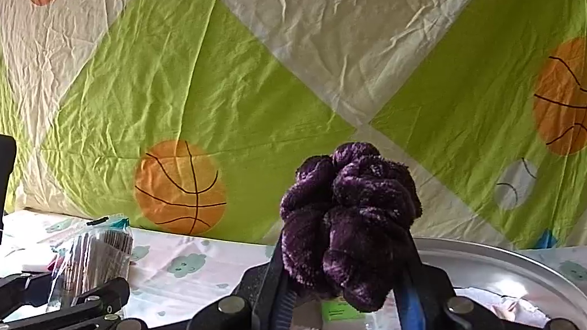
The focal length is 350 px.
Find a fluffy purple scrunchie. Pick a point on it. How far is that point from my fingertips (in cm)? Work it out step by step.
Where the fingertips would meet: pixel (345, 244), depth ≈ 12.9 cm
Fluffy purple scrunchie: pixel (349, 212), depth ≈ 10.2 cm
Ahead = object depth - fingertip depth = 10.2 - 12.9 = -2.7 cm
Right of the fingertips ≈ 0.1 cm
Down from the fingertips ≈ -1.8 cm
Total distance = √(ahead² + right² + down²) = √((-2.7)² + 0.1² + (-1.8)²) = 3.2 cm
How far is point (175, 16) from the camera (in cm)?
39.9
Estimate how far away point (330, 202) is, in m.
0.111
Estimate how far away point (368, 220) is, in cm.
10.0
